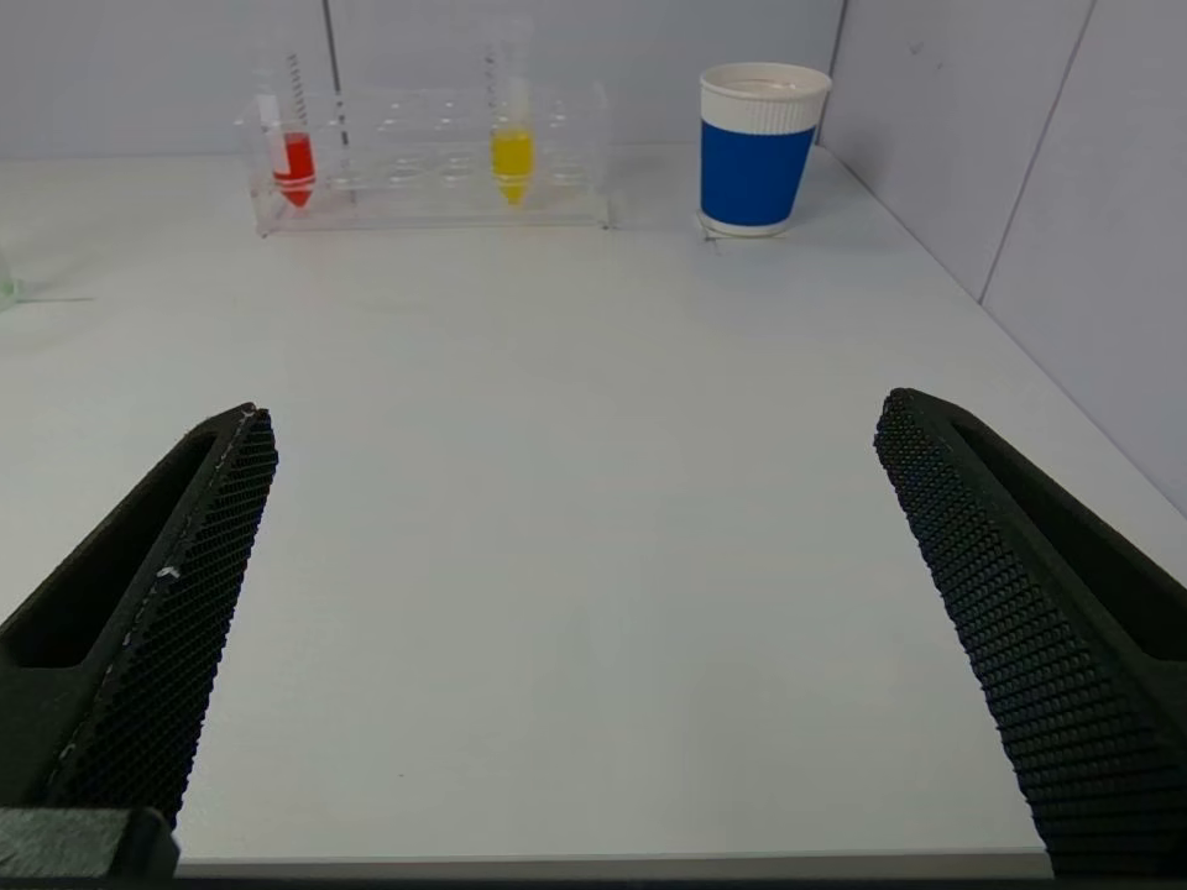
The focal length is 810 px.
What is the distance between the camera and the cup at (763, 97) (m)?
~0.460 m
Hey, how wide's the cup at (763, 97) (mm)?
~63 mm
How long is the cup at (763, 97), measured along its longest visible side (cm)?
~10.9 cm
